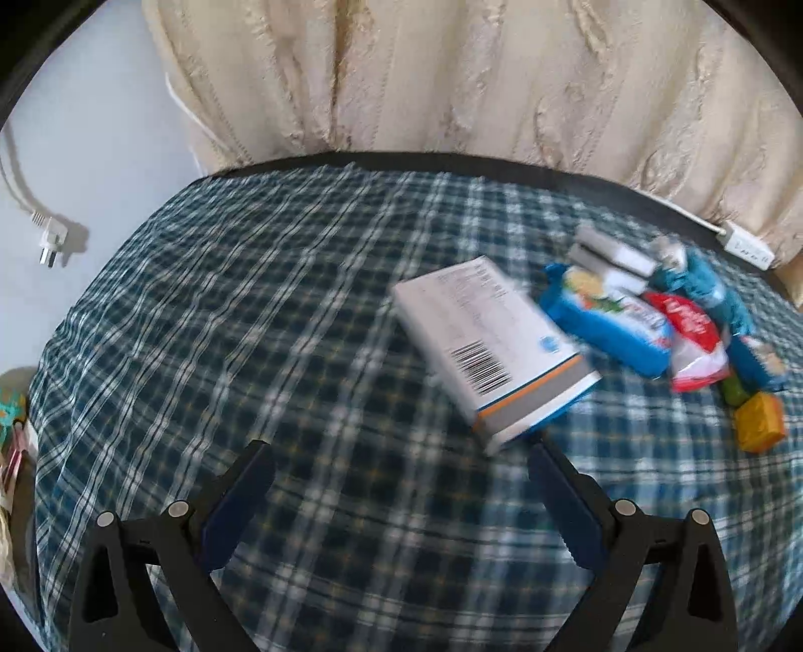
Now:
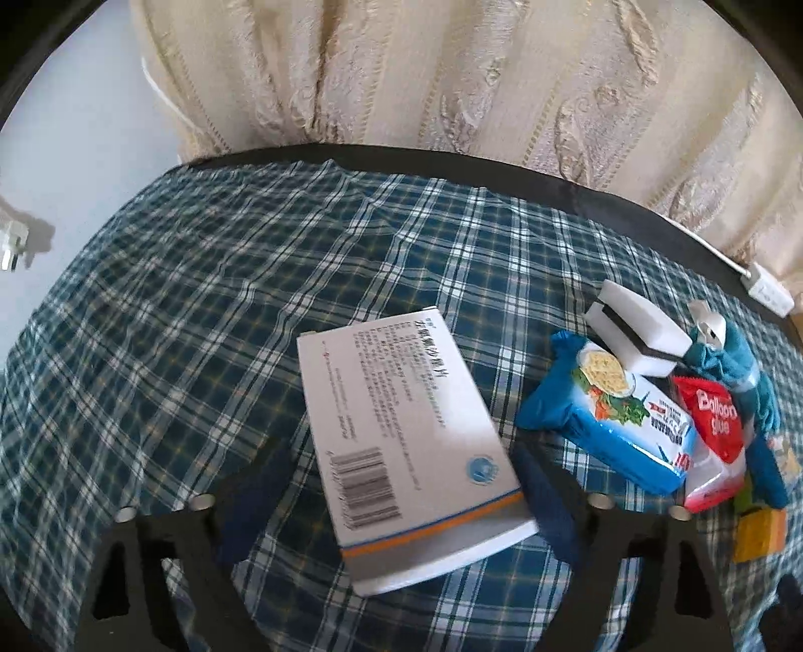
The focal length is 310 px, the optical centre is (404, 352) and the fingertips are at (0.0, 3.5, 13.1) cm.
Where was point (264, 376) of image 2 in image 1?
[335, 307]
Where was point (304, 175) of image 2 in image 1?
[331, 176]
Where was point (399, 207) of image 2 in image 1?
[417, 194]
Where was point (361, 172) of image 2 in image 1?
[379, 172]
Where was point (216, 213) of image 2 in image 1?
[259, 207]
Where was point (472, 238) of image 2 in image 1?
[477, 212]
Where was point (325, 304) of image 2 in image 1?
[376, 259]
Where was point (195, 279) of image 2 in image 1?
[256, 253]
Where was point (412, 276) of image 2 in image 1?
[437, 238]
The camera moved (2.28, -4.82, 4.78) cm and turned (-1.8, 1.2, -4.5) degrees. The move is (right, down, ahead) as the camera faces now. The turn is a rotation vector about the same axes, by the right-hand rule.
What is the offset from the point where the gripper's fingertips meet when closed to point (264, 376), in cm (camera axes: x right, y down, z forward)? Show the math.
Same point in image 1: (335, 307)
Lens distortion: small
Without the rotation = (335, 307) rotated by (1.8, -1.2, 4.5) degrees = (332, 291)
Parallax in y = 291 - 376 = -85 px
Pixels from centre = 291 - 352 = -61 px
Depth = (focal length * move down - pixels from centre * move ahead) / parallax = (310 * (-4.82) - (-61) * 4.78) / (-85) = (-1494.2 - (-291.58)) / (-85) = -1202.62 / (-85) = 14.1 cm
Right of the camera ~ -6.8 cm
Down from the camera ~ 1.2 cm
From the fingertips = (right, down, depth) - fingertips = (-6.8, 1.2, 14.1) - (0.0, 3.5, 13.1) = (-6.8, -2.3, 1.0) cm
Would the fingertips close on that exact spot? no
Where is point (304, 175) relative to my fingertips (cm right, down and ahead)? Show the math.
Same point in image 1: (331, 176)
Lens distortion: too large to triangulate
Depth by eye ~ 25.4 cm
Right of the camera ~ -9.6 cm
Down from the camera ~ -17.2 cm
From the fingertips = (right, down, depth) - fingertips = (-9.6, -17.2, 25.4) - (0.0, 3.5, 13.1) = (-9.6, -20.7, 12.3) cm
Would the fingertips close on that exact spot? no
